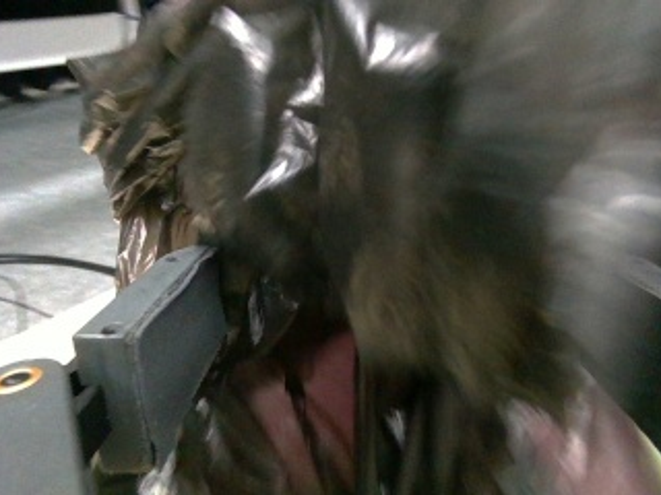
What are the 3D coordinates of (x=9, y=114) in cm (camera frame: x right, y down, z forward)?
(-125.2, -52.2, 182.0)

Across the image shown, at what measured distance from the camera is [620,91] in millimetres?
66

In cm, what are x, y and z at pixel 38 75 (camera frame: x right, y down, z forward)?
(-121.2, -71.9, 193.0)

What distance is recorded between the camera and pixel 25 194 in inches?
58.66

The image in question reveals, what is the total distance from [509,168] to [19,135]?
2.074 metres

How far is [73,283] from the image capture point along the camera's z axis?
4.105ft

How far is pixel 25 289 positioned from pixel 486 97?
1419 millimetres

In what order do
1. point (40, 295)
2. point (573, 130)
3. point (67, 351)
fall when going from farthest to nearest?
point (40, 295), point (67, 351), point (573, 130)

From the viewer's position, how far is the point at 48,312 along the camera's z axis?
117.3 cm

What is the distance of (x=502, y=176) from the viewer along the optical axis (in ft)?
0.234

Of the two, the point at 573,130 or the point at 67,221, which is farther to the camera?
the point at 67,221

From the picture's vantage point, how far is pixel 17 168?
158.3cm

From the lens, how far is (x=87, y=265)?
51.23 inches

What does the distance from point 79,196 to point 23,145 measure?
1.284 ft

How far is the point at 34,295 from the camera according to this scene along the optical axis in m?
1.207

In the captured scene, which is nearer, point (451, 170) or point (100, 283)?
point (451, 170)

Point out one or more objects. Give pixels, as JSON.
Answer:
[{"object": "bag", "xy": [374, 207]}]
